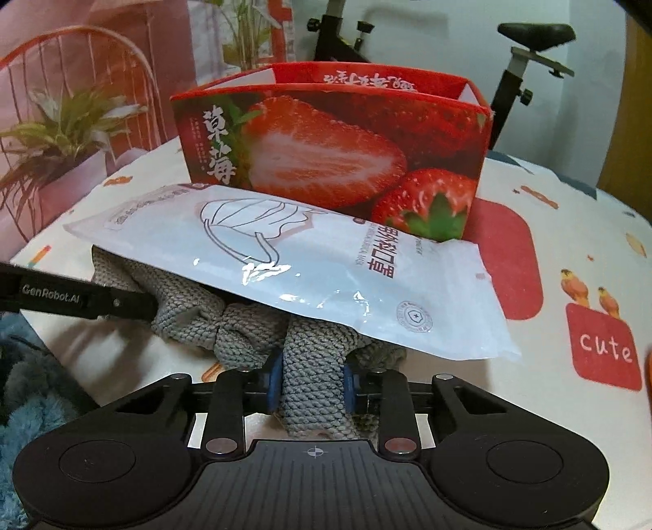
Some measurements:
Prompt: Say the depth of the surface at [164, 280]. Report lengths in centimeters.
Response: 16.2

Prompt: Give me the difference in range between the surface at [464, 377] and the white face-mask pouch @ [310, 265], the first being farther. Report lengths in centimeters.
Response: 2.3

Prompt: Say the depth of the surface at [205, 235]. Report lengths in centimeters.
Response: 16.6

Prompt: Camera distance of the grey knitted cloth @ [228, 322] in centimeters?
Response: 15.7

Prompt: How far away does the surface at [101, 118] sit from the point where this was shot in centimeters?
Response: 36.1

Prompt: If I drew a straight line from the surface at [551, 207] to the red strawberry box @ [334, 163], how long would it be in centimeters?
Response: 29.8

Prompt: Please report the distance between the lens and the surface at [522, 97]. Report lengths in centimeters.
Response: 58.3

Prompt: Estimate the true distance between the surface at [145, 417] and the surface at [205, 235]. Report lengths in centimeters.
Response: 12.3

